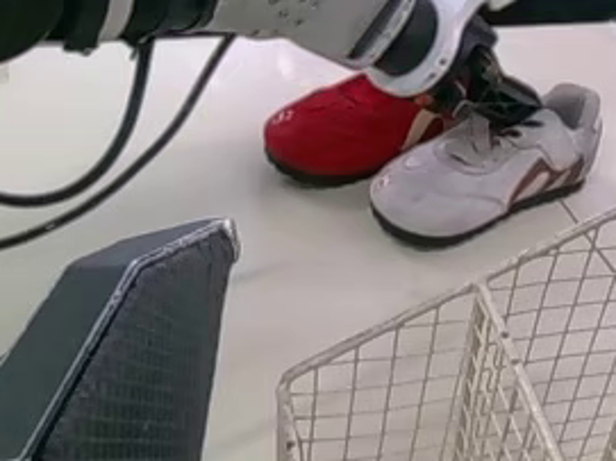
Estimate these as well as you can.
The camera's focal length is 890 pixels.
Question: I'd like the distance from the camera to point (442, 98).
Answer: roughly 53.3 cm

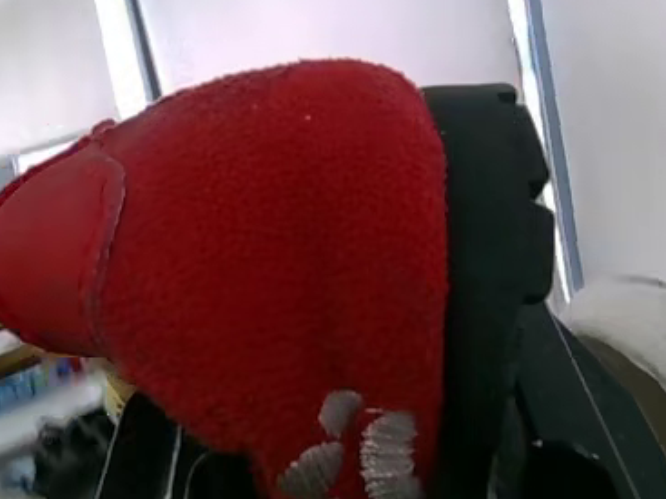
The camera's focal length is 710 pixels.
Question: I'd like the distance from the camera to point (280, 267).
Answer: roughly 6.0 cm

